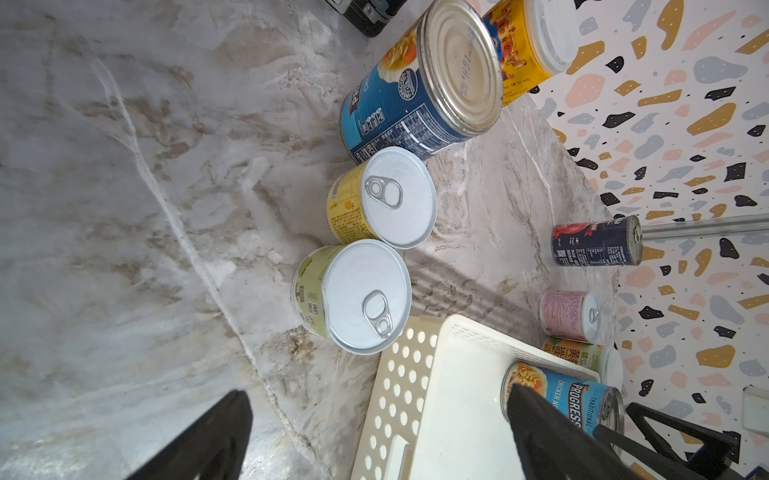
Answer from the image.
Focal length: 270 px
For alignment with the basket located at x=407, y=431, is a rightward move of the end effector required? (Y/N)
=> Y
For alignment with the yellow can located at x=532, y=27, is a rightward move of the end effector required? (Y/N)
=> Y
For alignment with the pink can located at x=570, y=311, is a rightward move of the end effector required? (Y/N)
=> Y
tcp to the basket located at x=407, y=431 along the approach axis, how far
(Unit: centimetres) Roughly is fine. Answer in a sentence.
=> In the gripper's forward direction, the gap from the tips to the basket located at x=407, y=431 measures 6 cm.
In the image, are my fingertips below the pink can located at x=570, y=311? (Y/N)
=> Y.
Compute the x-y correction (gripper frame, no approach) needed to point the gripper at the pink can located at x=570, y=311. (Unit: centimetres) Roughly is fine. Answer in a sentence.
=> The sideways and vertical offset from the gripper's axis to the pink can located at x=570, y=311 is 29 cm right and 18 cm down.
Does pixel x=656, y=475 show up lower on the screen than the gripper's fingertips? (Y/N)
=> Y.
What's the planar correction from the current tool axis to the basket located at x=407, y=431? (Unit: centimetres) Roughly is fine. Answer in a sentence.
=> The in-plane displacement from the gripper axis to the basket located at x=407, y=431 amounts to 2 cm right and 11 cm down.
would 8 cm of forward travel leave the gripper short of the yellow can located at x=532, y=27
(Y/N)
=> Y
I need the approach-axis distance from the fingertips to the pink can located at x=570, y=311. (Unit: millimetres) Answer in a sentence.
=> For the fingertips to be even with the pink can located at x=570, y=311, the arm must advance 268 mm.
